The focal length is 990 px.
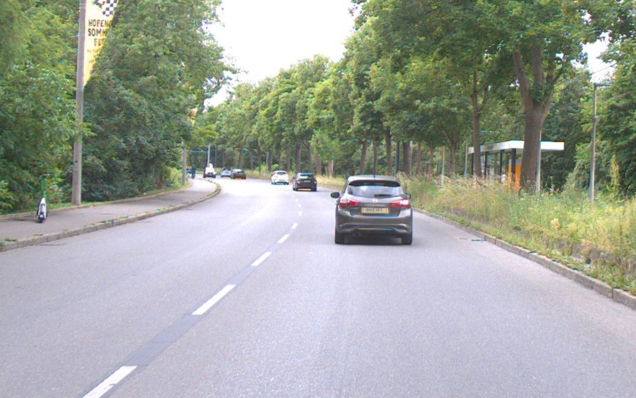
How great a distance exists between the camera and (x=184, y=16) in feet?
143

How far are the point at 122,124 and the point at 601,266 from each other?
30.2 m

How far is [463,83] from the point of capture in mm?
37168

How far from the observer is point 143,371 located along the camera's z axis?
8.08 m

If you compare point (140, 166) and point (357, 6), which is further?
point (140, 166)

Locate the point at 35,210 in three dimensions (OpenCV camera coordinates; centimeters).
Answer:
(-813, 32, 2984)

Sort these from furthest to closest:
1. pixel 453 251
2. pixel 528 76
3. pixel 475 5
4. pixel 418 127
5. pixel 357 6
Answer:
pixel 418 127 → pixel 528 76 → pixel 357 6 → pixel 475 5 → pixel 453 251

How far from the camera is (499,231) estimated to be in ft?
77.7

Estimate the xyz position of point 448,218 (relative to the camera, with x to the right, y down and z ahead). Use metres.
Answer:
(4.49, 0.65, 33.95)

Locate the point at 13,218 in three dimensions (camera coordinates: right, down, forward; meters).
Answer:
(-8.10, 0.48, 27.65)

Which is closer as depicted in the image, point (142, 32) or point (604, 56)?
point (604, 56)

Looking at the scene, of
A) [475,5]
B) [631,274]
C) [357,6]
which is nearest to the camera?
[631,274]

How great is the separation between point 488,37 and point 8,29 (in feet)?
44.6

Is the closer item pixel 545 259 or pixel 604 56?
pixel 604 56

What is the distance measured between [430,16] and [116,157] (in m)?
16.1

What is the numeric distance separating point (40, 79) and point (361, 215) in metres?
12.2

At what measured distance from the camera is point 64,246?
69.6 ft

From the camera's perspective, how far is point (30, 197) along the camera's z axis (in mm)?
29833

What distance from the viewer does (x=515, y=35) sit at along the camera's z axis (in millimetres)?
25748

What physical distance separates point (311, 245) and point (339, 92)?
56170 millimetres

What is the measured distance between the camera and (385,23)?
27.4 m

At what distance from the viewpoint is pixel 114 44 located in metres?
42.4

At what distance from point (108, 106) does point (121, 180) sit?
3.79 meters
